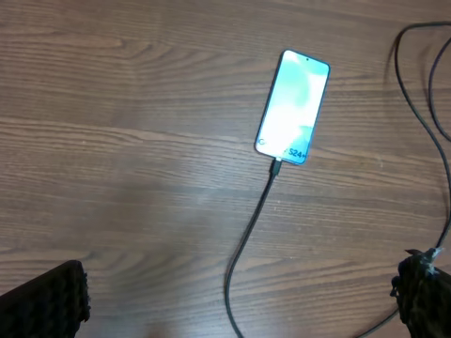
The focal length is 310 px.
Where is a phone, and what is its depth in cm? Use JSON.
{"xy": [286, 131], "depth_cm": 43.3}
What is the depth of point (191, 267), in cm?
40.7
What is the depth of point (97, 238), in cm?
39.1
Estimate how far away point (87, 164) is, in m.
0.396
